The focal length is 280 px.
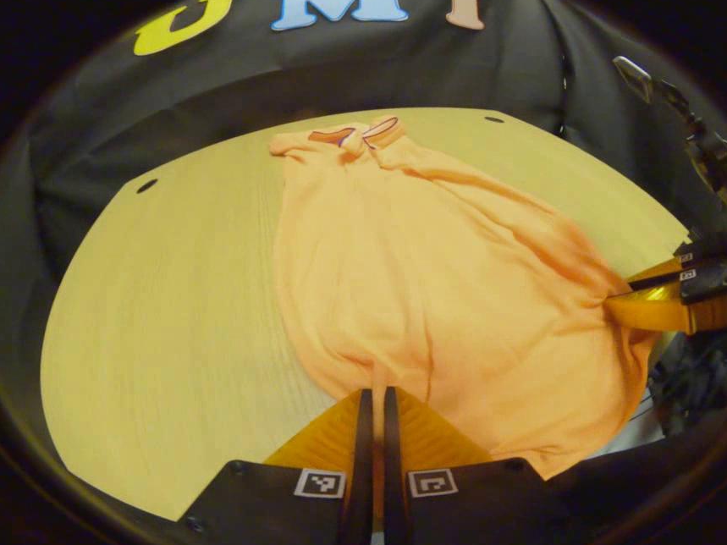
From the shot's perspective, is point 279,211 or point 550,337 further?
point 279,211

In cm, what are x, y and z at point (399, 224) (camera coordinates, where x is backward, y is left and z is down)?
(-24.3, -3.3, -5.0)

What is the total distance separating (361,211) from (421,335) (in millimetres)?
154

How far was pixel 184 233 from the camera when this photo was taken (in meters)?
0.281

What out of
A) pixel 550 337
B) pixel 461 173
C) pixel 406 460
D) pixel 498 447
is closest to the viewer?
pixel 406 460

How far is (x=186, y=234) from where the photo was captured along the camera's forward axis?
0.279 m

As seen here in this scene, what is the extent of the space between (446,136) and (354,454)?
1.789 feet

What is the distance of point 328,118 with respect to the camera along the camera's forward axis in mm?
599

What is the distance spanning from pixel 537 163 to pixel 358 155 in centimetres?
31.4

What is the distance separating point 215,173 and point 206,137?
1.099 ft

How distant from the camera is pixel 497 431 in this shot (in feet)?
0.380

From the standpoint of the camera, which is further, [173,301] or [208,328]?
[173,301]

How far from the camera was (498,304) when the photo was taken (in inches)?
6.90

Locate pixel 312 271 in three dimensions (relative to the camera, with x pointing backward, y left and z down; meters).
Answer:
(-0.214, 0.041, -0.001)

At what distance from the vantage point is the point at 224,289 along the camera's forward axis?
21.3 cm

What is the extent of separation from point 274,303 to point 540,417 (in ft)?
0.682

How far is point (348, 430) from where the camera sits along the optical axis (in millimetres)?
98

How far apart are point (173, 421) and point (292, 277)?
164 millimetres

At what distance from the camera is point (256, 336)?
0.591ft

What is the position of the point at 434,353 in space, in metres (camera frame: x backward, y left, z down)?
(-0.154, -0.043, 0.056)

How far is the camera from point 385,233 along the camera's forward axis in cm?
23.5

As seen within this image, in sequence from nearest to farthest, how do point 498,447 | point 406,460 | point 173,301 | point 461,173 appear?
1. point 406,460
2. point 498,447
3. point 173,301
4. point 461,173

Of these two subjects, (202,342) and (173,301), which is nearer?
(202,342)
